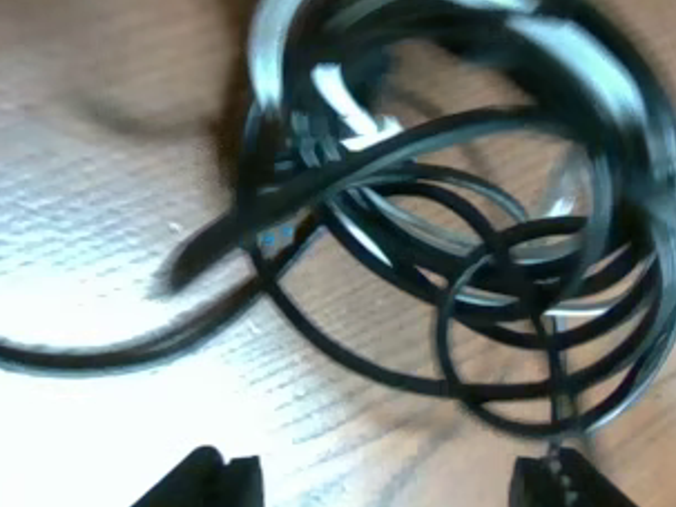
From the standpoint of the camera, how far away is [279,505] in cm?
24.4

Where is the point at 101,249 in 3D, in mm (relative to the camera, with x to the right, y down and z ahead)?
(-60, -1, 188)

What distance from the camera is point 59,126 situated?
17.4 cm

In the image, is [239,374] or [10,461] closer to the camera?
[10,461]

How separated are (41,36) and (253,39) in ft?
0.166

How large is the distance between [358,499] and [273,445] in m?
0.046

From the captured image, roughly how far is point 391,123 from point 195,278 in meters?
0.072

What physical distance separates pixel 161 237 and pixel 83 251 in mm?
20

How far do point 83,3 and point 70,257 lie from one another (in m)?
0.061

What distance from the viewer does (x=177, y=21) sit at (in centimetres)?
17.9

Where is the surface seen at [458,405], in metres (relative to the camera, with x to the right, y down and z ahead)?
(0.045, 0.057, 0.271)

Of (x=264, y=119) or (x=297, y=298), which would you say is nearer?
(x=264, y=119)

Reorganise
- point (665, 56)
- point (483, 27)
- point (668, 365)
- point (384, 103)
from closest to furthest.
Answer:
point (483, 27) → point (384, 103) → point (665, 56) → point (668, 365)

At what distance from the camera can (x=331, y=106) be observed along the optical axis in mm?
194

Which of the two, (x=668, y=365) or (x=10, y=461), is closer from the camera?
(x=10, y=461)

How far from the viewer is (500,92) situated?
0.772 feet

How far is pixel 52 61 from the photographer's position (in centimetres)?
16.9

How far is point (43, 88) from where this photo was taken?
16.9cm

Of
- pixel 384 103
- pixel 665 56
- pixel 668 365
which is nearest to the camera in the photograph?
pixel 384 103

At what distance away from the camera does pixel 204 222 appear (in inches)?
7.84

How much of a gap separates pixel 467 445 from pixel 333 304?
0.094m

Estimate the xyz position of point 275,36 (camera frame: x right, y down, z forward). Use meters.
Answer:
(-0.016, -0.056, 0.187)

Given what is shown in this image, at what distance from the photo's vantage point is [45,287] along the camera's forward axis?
0.184 metres
